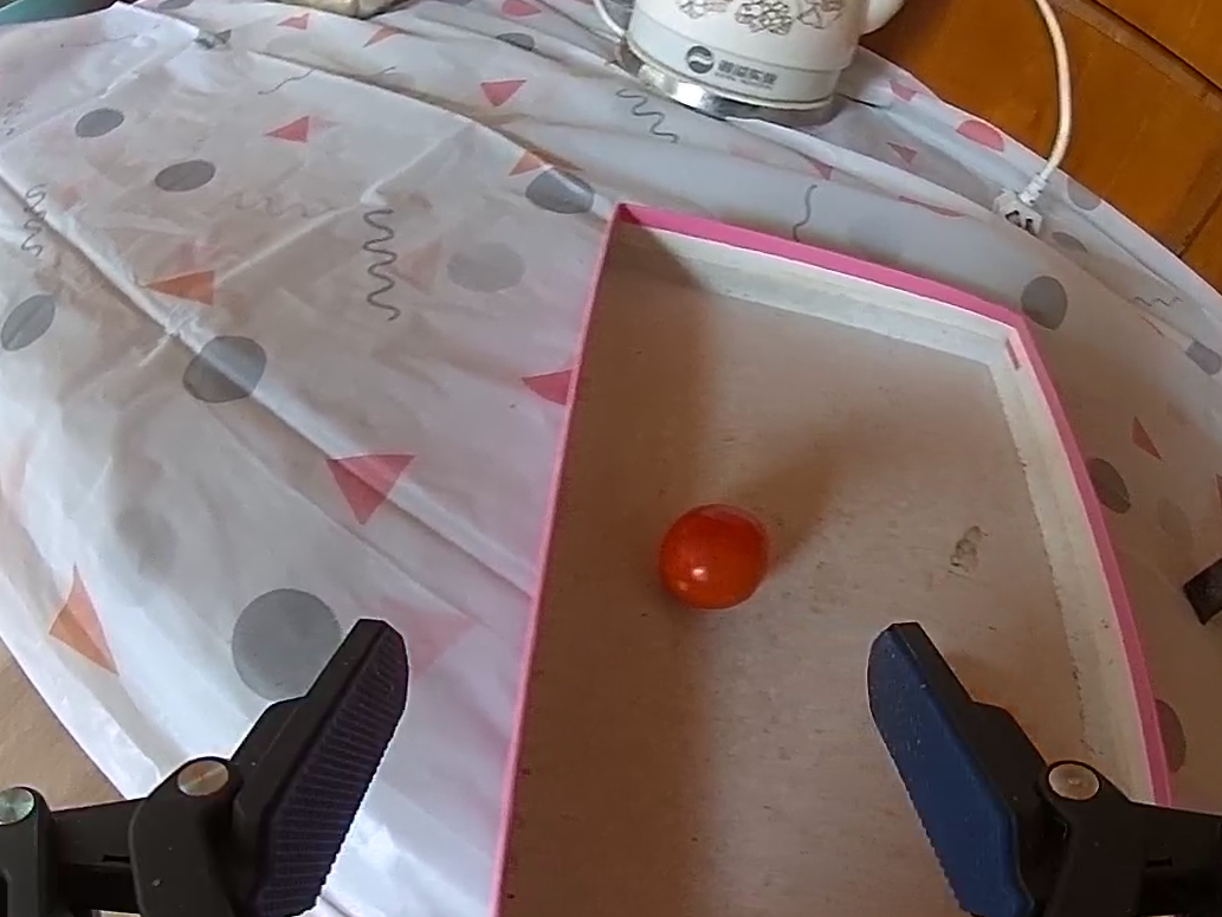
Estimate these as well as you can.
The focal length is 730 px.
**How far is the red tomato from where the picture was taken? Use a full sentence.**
From the lens, the red tomato is about 186 mm away.

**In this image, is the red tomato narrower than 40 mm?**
yes

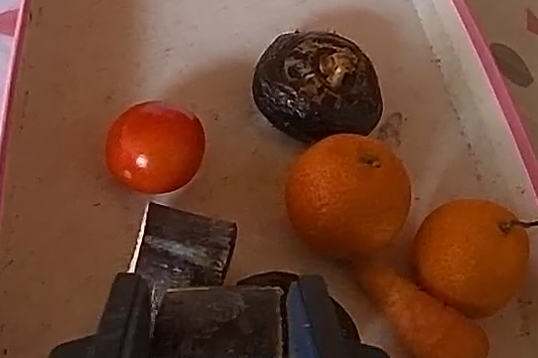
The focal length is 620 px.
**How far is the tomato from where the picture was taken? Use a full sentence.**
From the lens, the tomato is about 179 mm away.

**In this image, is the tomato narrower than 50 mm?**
yes

